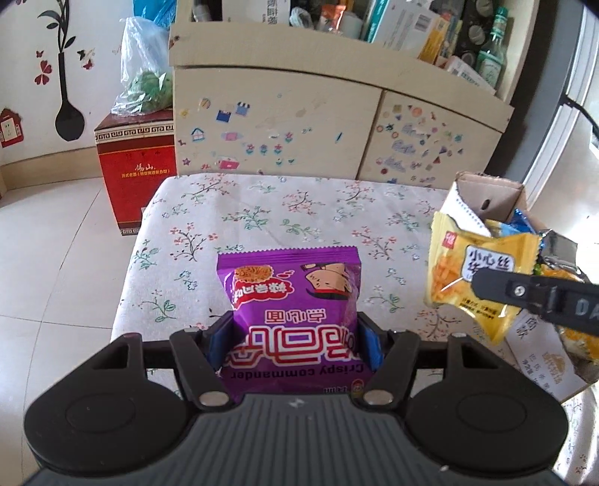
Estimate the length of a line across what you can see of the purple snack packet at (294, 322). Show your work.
Physical size ~ 5.6 cm
Endpoints: (235, 325), (356, 320)
Size in the image = sqrt((356 - 235)**2 + (325 - 320)**2) = 121 px
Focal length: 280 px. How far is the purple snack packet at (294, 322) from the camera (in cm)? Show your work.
Distance from the camera = focal length * physical size / size in the image = 280 * 5.6 / 121 = 13.0 cm
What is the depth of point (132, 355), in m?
0.073
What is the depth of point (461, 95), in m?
0.322
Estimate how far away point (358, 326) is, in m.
0.127
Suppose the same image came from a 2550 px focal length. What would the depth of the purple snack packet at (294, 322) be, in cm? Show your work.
Distance from the camera = focal length * physical size / size in the image = 2550 * 5.6 / 121 = 118.0 cm
